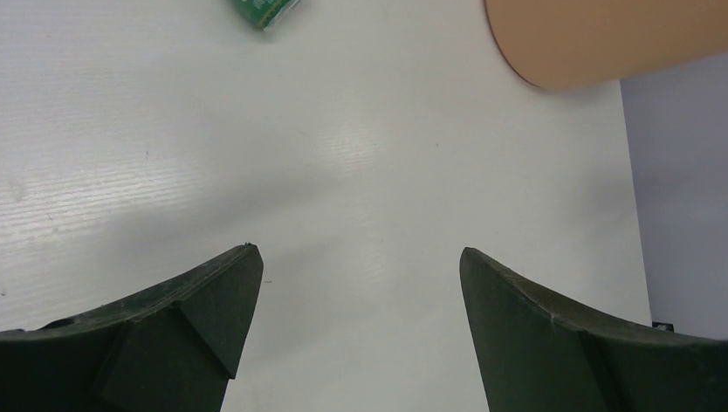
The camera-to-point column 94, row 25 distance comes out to 242 mm.
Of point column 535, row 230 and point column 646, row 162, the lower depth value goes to point column 535, row 230.
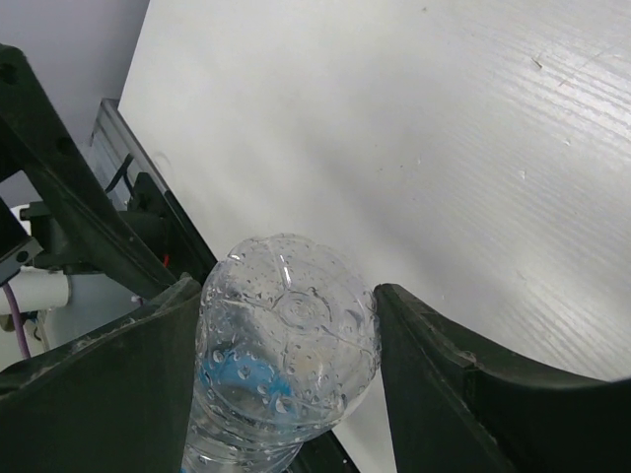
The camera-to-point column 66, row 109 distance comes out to 650 mm.
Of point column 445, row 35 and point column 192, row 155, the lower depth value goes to point column 445, row 35.
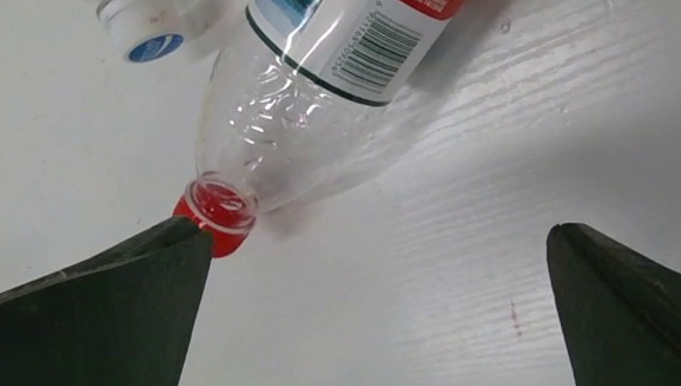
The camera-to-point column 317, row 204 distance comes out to 271 mm.
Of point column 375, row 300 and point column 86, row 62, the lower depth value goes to point column 375, row 300.
